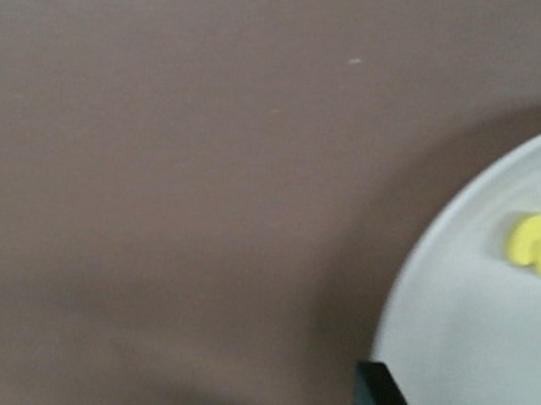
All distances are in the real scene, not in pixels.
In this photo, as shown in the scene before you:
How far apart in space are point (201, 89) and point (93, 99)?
0.040 m

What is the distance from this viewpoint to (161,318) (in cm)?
23.5

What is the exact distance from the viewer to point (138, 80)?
220 mm

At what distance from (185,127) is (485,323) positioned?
12.9 centimetres

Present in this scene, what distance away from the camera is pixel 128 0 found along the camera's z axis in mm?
215

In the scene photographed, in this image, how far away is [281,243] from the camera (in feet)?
0.763

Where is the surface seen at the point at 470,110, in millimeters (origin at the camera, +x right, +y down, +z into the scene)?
(71, -33, 228)

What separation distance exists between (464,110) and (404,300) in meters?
0.070

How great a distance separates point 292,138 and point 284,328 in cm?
7.0

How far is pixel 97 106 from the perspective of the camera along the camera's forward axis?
0.221 m

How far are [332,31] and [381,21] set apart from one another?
0.057 ft

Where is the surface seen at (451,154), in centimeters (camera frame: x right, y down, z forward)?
(6.4, -1.8, 23.0)

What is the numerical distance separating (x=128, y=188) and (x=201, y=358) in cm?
6.9

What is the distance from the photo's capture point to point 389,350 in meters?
0.221

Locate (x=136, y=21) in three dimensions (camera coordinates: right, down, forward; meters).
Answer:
(-0.048, -0.065, 0.217)

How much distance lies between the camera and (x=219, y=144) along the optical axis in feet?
0.740

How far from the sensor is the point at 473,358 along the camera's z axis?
0.239 m

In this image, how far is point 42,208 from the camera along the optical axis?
22.6cm
